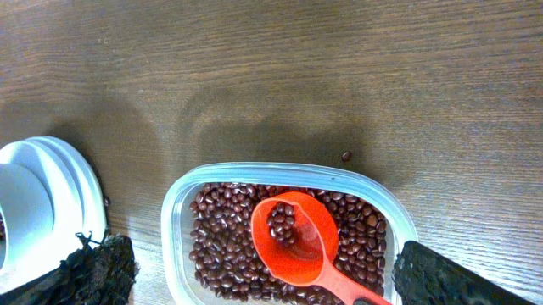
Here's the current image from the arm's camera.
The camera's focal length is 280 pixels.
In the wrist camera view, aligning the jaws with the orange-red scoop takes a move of 1 in to the right and 3 in down.
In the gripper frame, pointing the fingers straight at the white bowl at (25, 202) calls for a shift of 9 in to the left and 3 in down.
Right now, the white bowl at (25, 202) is 11 in from the gripper tips.
